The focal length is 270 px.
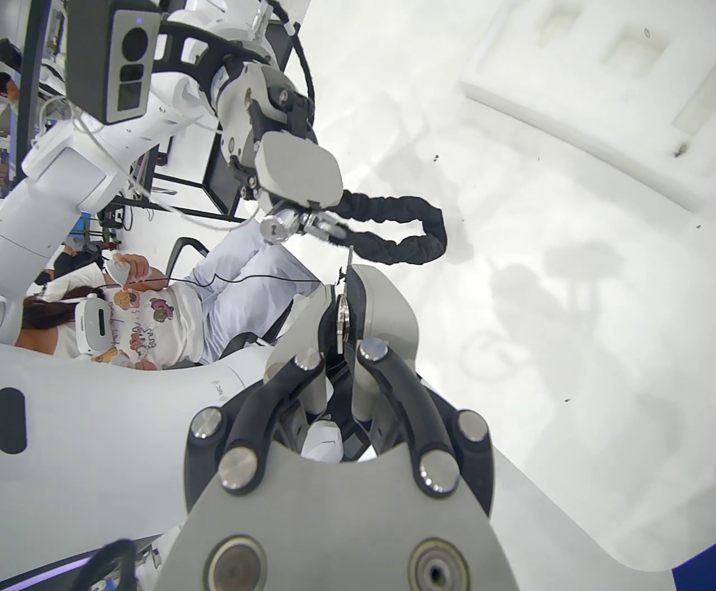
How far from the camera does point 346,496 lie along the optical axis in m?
0.05

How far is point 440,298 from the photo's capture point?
1.332 feet

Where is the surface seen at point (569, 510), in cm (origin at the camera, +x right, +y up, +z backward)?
(28.3, -28.3, -29.8)

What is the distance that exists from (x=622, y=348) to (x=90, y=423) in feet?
1.91

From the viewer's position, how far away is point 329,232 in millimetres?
174

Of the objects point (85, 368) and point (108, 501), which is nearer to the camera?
point (108, 501)

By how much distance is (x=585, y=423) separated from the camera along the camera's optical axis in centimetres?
29.3

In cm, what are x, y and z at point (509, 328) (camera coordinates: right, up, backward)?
(21.9, -5.8, -34.7)

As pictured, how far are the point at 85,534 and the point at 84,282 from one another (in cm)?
80.9

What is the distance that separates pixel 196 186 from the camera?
128.8cm

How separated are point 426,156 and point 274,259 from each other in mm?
539

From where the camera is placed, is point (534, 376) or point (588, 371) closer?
point (588, 371)

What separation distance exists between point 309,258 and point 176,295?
0.60m

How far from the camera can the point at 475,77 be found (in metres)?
0.33

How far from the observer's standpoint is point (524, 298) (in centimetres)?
33.5

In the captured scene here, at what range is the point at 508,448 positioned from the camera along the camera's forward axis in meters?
0.35

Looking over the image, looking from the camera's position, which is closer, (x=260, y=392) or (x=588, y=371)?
(x=260, y=392)
